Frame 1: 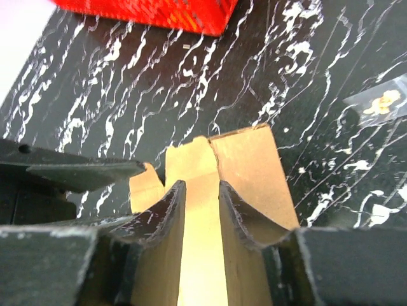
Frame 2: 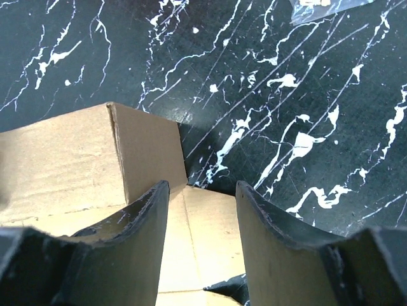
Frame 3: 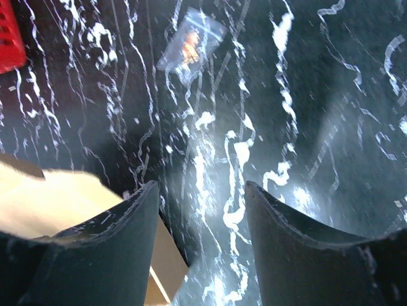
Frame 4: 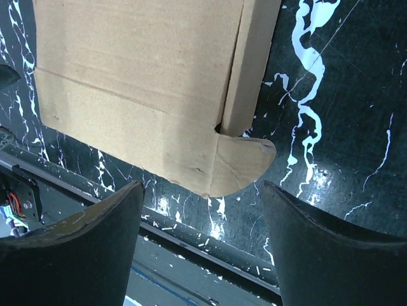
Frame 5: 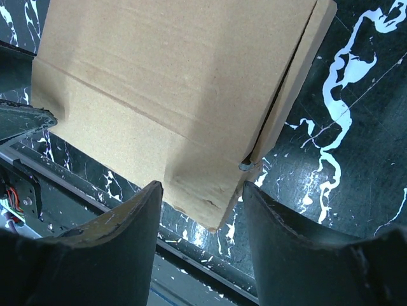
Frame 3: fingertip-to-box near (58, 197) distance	0.145 meters
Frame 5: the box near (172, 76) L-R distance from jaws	left: 0.017 meters
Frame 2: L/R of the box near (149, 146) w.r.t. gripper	left
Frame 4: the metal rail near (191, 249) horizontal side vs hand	left
